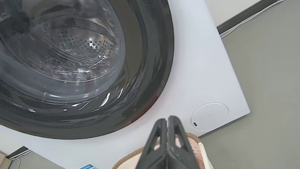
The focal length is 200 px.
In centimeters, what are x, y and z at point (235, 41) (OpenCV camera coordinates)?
(42.5, -21.3, 96.3)

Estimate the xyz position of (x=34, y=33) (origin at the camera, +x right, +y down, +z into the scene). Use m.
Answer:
(-0.248, -0.109, 0.450)

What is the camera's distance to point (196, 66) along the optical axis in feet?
1.613

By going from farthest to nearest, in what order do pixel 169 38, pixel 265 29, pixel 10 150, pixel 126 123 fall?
pixel 10 150 → pixel 265 29 → pixel 126 123 → pixel 169 38

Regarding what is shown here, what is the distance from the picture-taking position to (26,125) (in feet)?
1.686

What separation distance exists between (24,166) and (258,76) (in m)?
1.604

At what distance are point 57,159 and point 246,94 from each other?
2.307 feet

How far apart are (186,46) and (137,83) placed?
14.4 centimetres

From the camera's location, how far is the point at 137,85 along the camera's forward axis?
47.5cm

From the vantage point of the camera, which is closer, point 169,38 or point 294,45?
point 169,38

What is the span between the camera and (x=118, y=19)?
0.403 meters

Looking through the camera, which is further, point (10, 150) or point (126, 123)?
point (10, 150)

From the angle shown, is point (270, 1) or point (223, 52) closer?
point (223, 52)

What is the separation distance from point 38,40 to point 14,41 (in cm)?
4.9

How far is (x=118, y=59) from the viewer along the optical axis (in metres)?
0.473

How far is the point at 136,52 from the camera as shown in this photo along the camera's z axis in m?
0.438

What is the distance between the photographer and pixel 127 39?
16.68 inches

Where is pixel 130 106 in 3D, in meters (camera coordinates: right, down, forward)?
(-0.049, 0.055, 0.495)

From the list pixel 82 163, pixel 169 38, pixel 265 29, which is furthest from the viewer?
pixel 265 29

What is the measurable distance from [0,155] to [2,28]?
160.5 centimetres

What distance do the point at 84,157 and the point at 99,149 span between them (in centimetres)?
6.6

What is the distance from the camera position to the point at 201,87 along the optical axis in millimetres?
533

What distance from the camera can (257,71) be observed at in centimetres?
74.4
